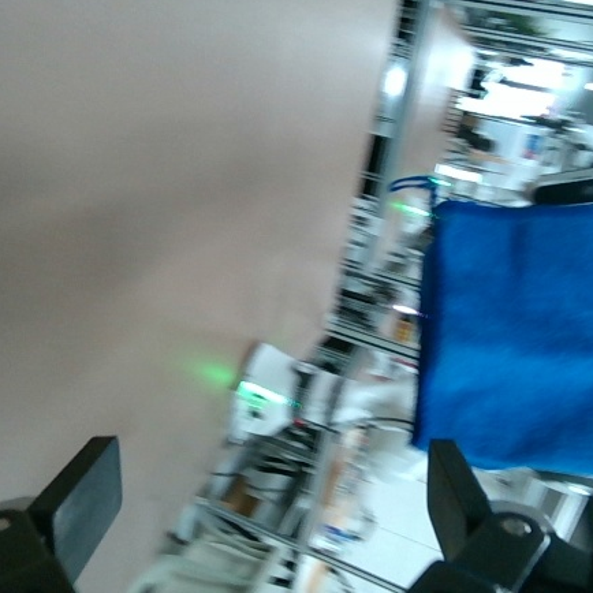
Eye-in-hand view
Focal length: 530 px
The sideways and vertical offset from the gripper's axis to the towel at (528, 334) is 4.6 inches to the right and 0.9 inches up.
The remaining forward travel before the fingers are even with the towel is 3.8 inches.
